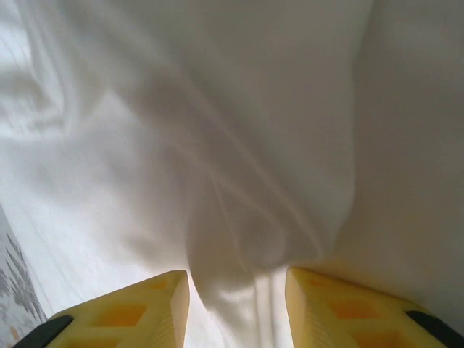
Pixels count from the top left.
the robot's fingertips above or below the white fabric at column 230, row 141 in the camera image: below
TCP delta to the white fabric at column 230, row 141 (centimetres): left: 0.2; up: 4.4; forward: 1.4
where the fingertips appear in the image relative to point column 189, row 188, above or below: below
